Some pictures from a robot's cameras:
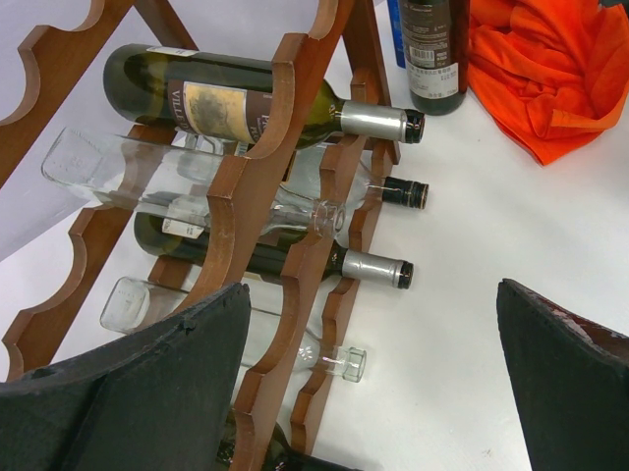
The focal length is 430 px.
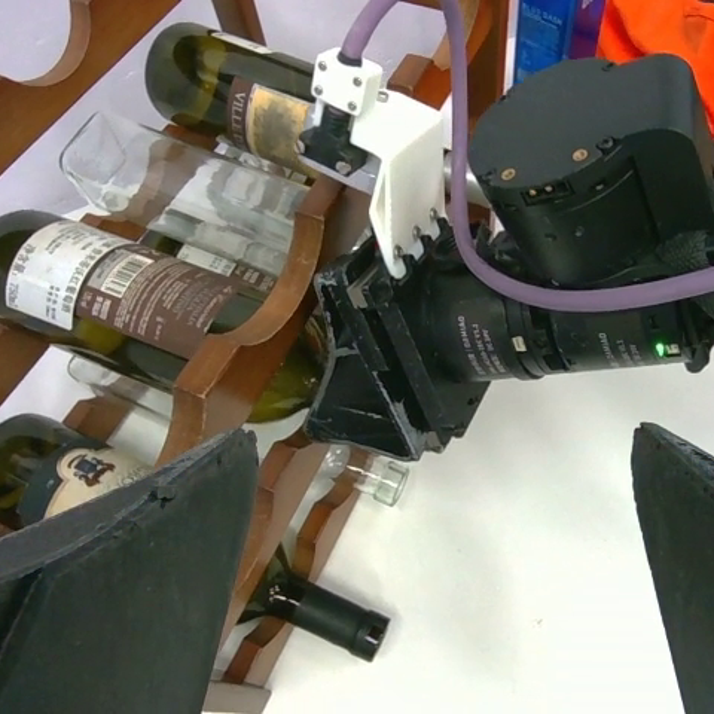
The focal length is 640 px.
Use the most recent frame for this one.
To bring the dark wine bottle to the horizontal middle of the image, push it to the right.
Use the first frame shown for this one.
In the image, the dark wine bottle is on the right.
